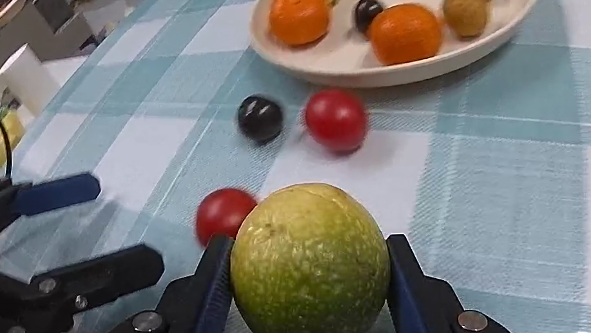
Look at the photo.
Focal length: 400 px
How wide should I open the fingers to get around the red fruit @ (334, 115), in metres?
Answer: I'd estimate 0.032 metres.
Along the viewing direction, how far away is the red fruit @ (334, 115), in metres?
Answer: It's roughly 0.185 metres from the lens.
